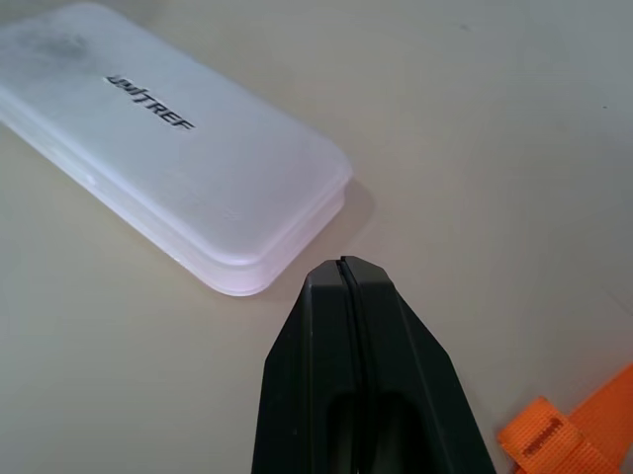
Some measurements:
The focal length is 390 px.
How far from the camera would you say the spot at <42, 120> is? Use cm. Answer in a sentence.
That's 13.9 cm.
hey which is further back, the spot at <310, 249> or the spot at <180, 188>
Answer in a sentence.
It would be the spot at <310, 249>.
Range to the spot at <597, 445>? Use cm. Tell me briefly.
Looks like 11.2 cm.
